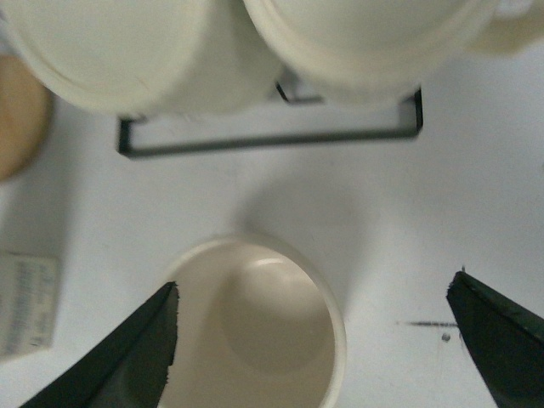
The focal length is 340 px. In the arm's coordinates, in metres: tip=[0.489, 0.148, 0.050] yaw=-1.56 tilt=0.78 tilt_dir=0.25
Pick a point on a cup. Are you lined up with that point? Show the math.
Cup: pixel (261, 331)
Going straight down, the gripper lands at: (312, 285)
Offset right in the picture ≈ -0.042 m
Offset up in the picture ≈ -0.030 m
Picture right, in the arm's axes = (cos(yaw), sin(yaw)) = (cos(-1.56), sin(-1.56)) = (0.011, -1.000)
Picture up, in the arm's axes = (-sin(yaw), cos(yaw)) = (1.000, 0.011)
Move = offset right · picture right + offset up · picture up = -0.042 · (0.011, -1.000) + (-0.030) · (1.000, 0.011) = (-0.030, 0.042) m
Goal = tip + move = (0.489, 0.148) + (-0.030, 0.042) = (0.459, 0.190) m
Distance to move = √((-0.030)² + 0.042²) = 0.052 m
Lined up (within 0.02 m)? 0.052 ≥ 0.02, so no
